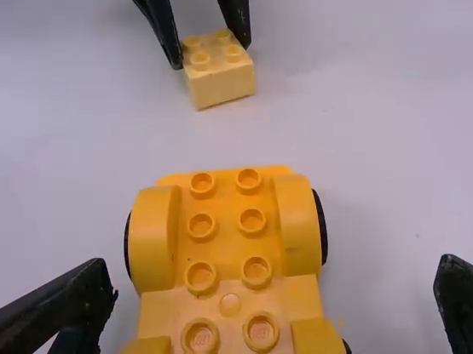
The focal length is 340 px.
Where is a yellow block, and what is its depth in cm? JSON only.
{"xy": [217, 66], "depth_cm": 16.1}
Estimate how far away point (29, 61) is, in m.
0.199
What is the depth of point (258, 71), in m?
0.192
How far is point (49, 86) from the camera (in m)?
0.185
